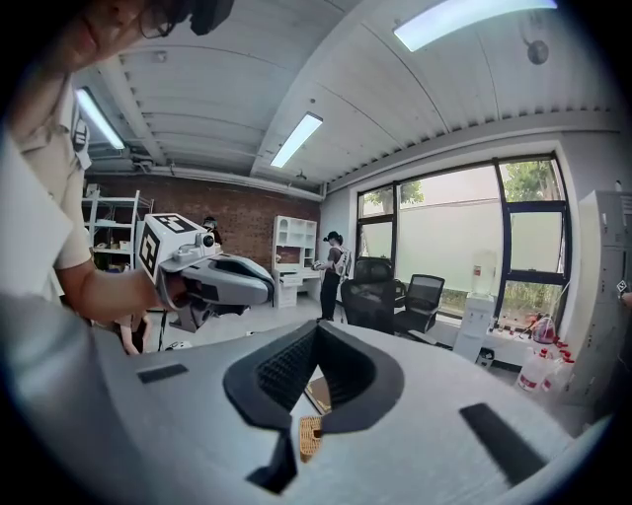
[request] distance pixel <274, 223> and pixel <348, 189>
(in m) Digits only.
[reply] 1.91
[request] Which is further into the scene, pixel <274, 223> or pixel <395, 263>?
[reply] pixel <274, 223>
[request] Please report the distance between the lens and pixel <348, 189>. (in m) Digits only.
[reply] 3.28
